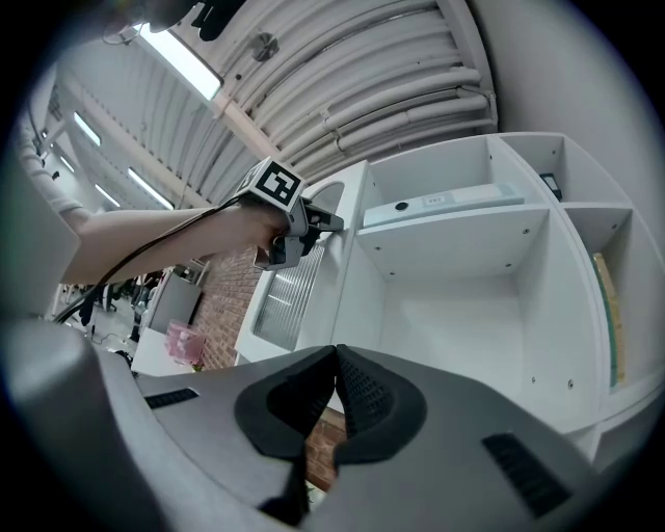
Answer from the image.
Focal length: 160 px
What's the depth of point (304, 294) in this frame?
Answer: About 34.7cm.
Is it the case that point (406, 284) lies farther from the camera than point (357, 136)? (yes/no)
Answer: No
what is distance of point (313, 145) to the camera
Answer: The depth is 117.1cm.
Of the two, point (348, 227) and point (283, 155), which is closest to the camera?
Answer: Point (348, 227) is closest.
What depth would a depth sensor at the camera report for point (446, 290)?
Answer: Depth: 42.1cm.
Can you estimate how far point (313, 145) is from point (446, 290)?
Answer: Approximately 143.7cm.
